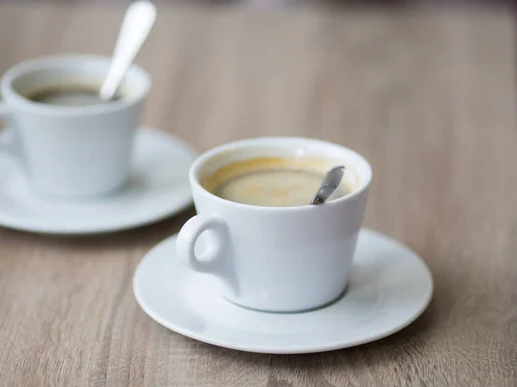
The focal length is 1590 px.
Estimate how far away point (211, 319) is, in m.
0.78
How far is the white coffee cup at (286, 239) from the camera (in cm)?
76.8
